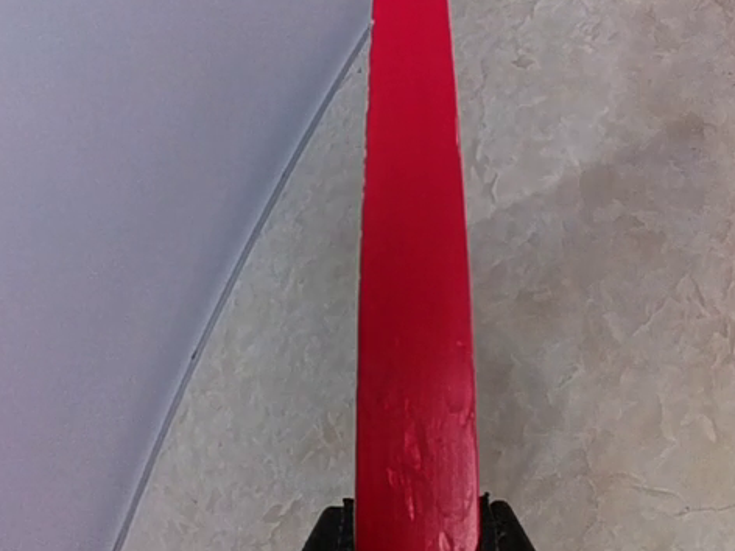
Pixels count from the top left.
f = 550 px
what depth is the point at (330, 542) at
a) 0.13 m
b) 0.05 m
c) 0.08 m
d) 0.03 m
-> c)
Need the camera-distance difference: the point at (98, 514) minus the point at (284, 539).
a) 0.06 m
b) 0.09 m
c) 0.04 m
d) 0.14 m
-> d)
Estimate depth: the point at (41, 218).
a) 0.47 m
b) 0.73 m
-> a)
Is the point at (112, 285) nearer than 0.2 m to the camera or not?
a) Yes
b) No
-> b)
distance from camera to the point at (11, 399)?
a) 0.49 m
b) 0.08 m
c) 0.27 m
d) 0.14 m
-> a)
For this image, determine the depth of the point at (416, 265).
a) 0.05 m
b) 0.10 m
c) 0.38 m
d) 0.20 m
-> b)
